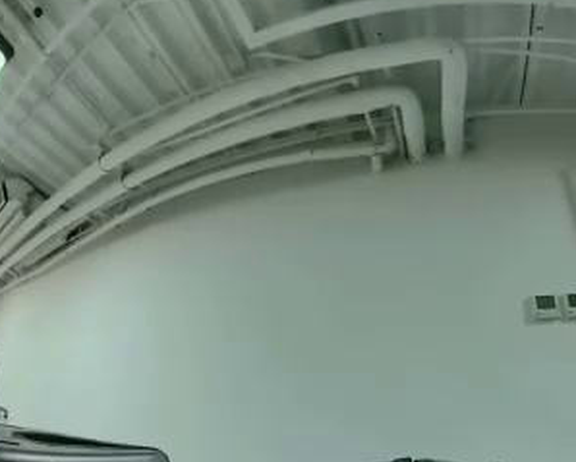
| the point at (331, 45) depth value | 1.226 m |
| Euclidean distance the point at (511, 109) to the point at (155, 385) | 2.032 m |
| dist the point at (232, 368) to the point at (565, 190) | 1.545 m |
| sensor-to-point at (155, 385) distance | 1.290 m |
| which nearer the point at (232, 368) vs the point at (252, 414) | the point at (252, 414) |
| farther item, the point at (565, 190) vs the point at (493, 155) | the point at (493, 155) |
